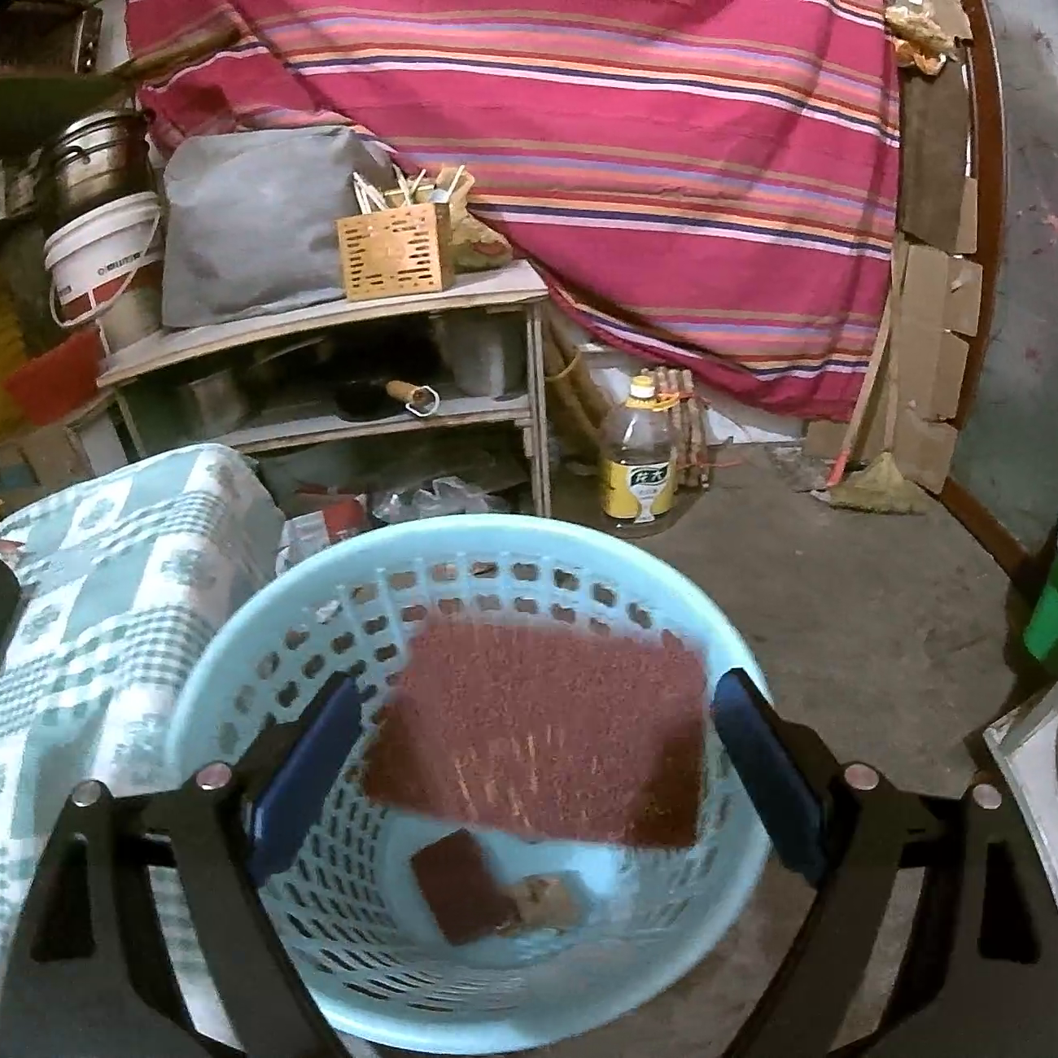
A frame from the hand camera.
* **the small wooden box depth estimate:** 601 millimetres
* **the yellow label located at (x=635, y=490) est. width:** 153 millimetres
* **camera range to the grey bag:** 566 millimetres
